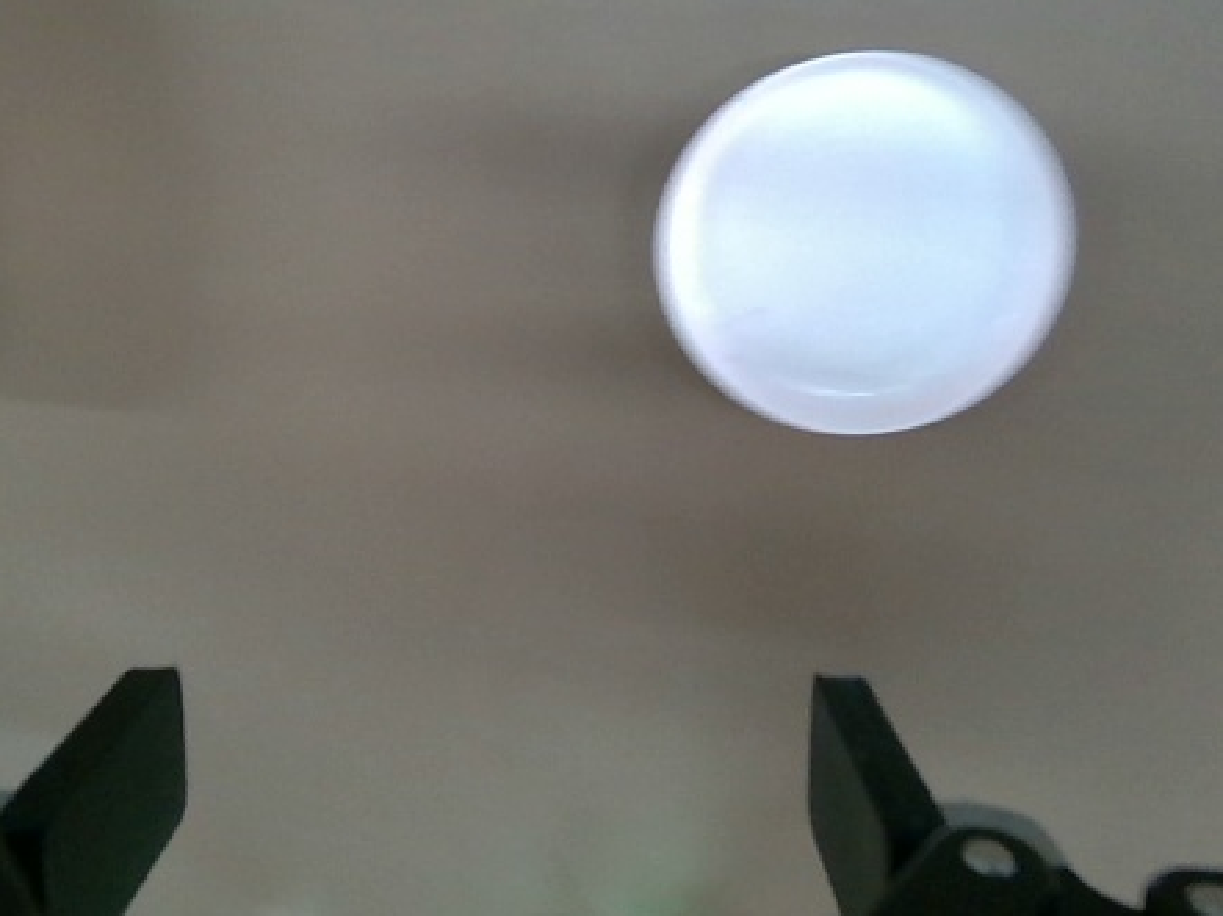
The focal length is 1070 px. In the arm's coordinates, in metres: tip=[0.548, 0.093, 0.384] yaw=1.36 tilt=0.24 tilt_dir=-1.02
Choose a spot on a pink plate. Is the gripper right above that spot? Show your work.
Pink plate: pixel (867, 242)
Spot straight below the gripper: (683, 222)
Error right in the image ~ 0.088 m
Error up in the image ~ -0.009 m
Image right, in the arm's axes = (cos(yaw), sin(yaw)) = (cos(1.36), sin(1.36)) = (0.209, 0.978)
Image up, in the arm's axes = (-sin(yaw), cos(yaw)) = (-0.978, 0.209)
Move = error right * image right + error up * image up = 0.088 * (0.209, 0.978) + (-0.009) * (-0.978, 0.209) = (0.027, 0.084) m
Target = tip + move = (0.548, 0.093) + (0.027, 0.084) = (0.575, 0.177) m
Distance to move = sqrt(0.027**2 + 0.084**2) = 0.088 m
Lined up (within 0.02 m)? 0.088 >= 0.02, so no
